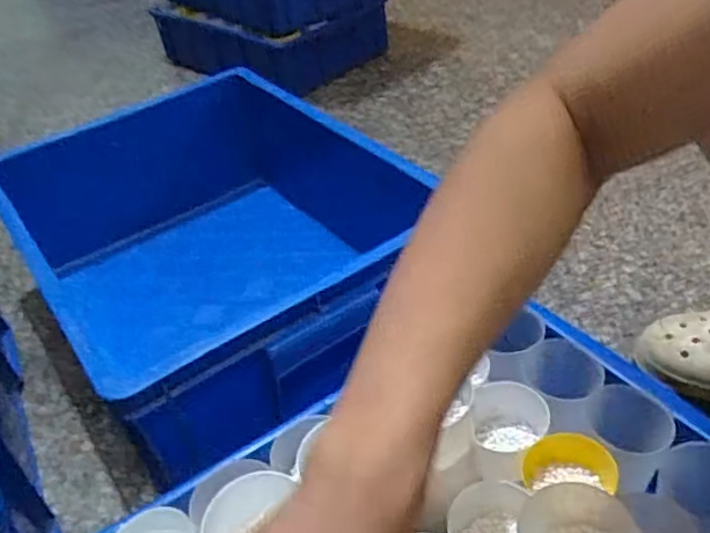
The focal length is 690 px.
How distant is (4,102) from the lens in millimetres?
1294

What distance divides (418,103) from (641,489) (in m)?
0.795

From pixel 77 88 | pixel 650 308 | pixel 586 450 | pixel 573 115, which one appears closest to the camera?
pixel 573 115

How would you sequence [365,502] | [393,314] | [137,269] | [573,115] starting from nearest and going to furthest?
[365,502] → [393,314] → [573,115] → [137,269]

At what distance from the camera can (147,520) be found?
0.474 m

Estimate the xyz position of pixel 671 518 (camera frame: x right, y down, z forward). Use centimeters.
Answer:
(20.3, 16.2, 43.5)

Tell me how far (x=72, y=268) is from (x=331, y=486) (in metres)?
0.723

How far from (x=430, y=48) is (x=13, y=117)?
0.761m

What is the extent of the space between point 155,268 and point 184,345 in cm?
16.4

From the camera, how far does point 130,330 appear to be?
77.9 centimetres

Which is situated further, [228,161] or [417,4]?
[417,4]

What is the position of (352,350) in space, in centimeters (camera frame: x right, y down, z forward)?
(-0.2, 7.2, 59.8)

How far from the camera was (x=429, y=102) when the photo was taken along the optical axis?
1129mm

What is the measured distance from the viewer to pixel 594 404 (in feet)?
1.644

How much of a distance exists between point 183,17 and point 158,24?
6.8cm

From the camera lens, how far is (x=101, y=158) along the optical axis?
89.0cm

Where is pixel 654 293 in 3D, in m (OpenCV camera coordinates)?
(0.323, 0.029, 0.731)

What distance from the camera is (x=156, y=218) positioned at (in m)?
0.950

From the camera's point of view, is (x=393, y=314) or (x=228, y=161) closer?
(x=393, y=314)

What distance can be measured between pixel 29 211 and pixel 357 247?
409 millimetres

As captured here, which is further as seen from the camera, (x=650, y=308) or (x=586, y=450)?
(x=650, y=308)

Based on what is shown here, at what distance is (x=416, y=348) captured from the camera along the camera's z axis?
26.8 cm

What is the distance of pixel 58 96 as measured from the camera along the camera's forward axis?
1290 mm
